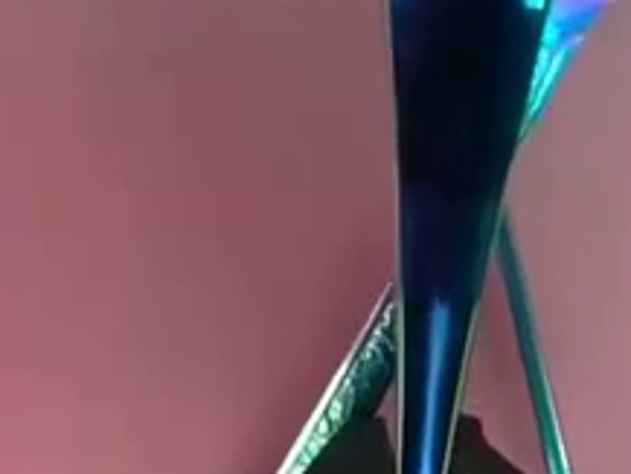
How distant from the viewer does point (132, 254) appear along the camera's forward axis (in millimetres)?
106

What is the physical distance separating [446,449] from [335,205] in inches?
1.17

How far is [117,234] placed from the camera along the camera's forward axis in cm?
10.5

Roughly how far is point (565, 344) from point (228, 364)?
4.0 centimetres

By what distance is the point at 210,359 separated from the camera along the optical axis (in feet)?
0.360

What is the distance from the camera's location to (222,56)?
0.327ft

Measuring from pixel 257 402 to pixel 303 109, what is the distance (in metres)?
0.035

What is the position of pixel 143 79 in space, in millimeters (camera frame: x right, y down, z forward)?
(-18, -16, 100)

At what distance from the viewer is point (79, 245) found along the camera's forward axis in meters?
0.105

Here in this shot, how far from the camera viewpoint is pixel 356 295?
0.108 m

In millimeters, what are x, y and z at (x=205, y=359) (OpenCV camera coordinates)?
(-13, 14, 110)

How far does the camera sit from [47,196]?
4.07 inches

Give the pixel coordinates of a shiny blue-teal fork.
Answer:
(431, 207)

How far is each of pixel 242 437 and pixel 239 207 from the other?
28mm

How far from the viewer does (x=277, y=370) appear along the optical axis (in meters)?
0.110

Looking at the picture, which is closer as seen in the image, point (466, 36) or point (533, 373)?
point (466, 36)
